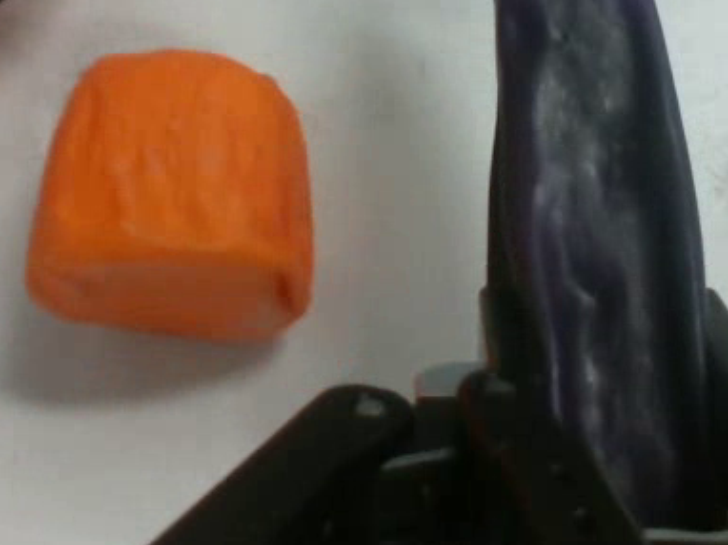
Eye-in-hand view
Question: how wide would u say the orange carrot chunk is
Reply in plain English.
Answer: It measures about 0.053 m.

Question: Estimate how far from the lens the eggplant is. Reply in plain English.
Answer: Depth: 0.165 m.

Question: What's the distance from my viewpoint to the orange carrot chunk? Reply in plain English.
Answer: Roughly 0.224 m from the viewpoint.

